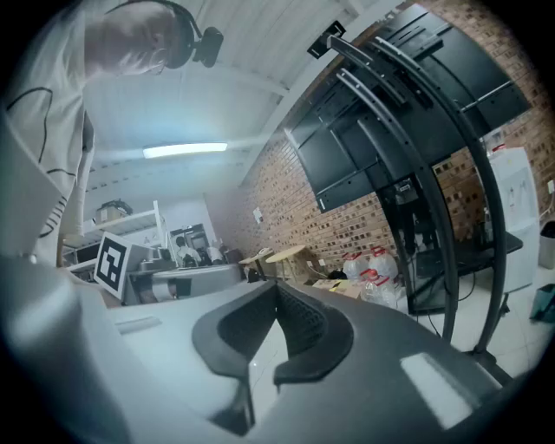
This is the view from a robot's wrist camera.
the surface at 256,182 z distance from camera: 2.5 meters
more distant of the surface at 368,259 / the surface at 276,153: the surface at 276,153
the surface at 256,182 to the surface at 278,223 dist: 0.9 meters
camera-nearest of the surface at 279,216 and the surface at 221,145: the surface at 221,145
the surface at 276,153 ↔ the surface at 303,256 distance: 1.7 meters
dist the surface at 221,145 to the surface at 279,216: 1.4 meters
